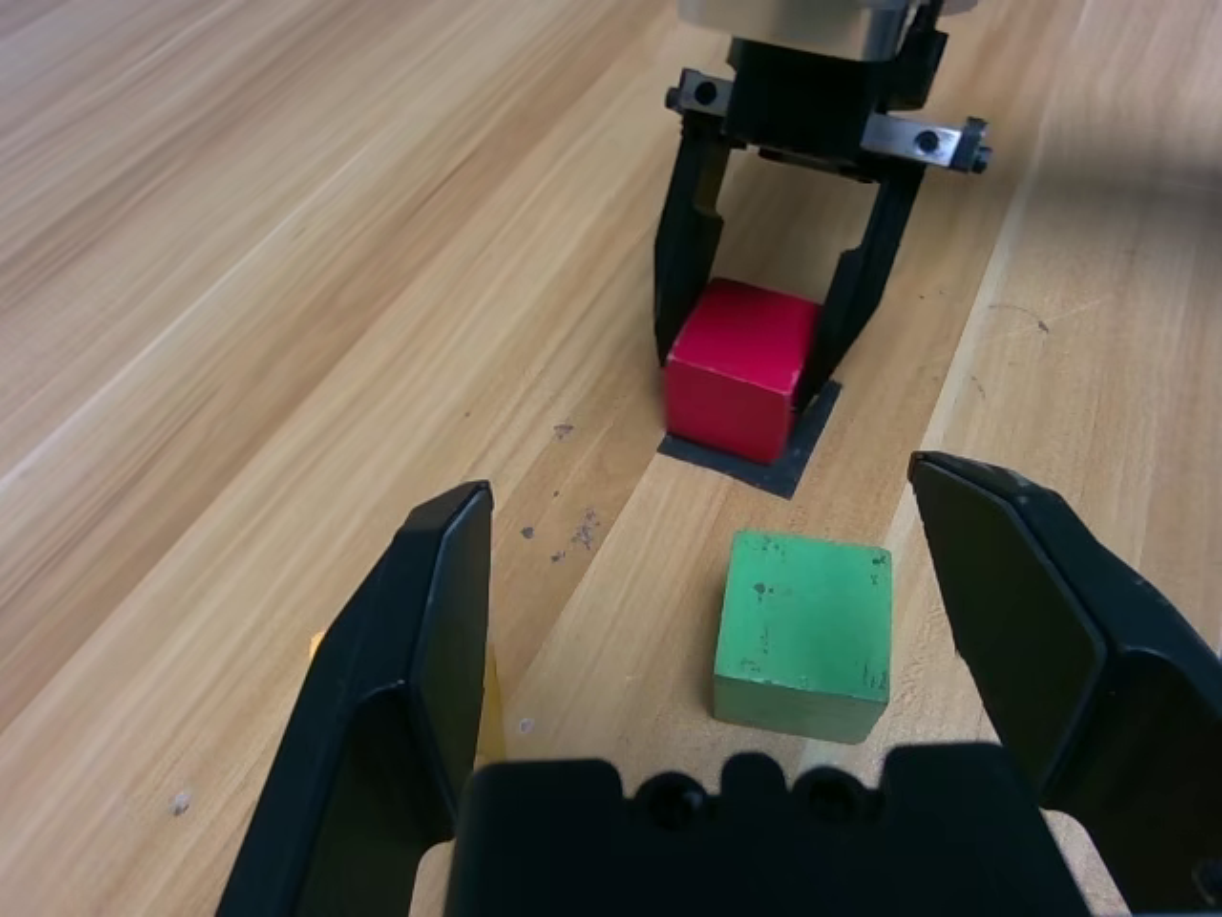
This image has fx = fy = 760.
camera-to-green block distance: 7 inches.
